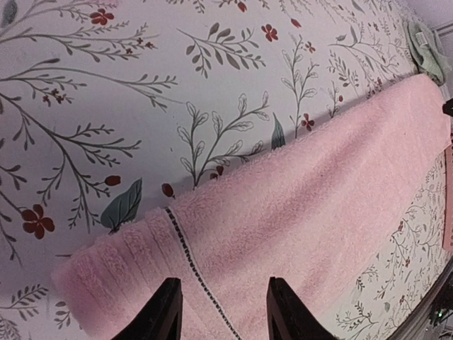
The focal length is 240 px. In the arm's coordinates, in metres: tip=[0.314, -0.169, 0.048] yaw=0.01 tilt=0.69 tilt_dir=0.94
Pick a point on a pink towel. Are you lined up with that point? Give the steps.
Pink towel: pixel (302, 215)
Going straight down, the gripper lands at: (195, 264)
Gap right in the image: about 0.078 m
Gap up in the image: about 0.023 m
Image right, in the arm's axes = (cos(yaw), sin(yaw)) = (cos(0.01), sin(0.01)) = (1.000, 0.010)
Image up, in the arm's axes = (-sin(yaw), cos(yaw)) = (-0.010, 1.000)
Move = gap right * image right + gap up * image up = 0.078 * (1.000, 0.010) + 0.023 * (-0.010, 1.000) = (0.078, 0.024) m
Target = tip + move = (0.314, -0.169) + (0.078, 0.024) = (0.392, -0.145) m
Distance to move = sqrt(0.078^2 + 0.024^2) = 0.082 m
Lined up (within 0.02 m)? 0.082 >= 0.02, so no
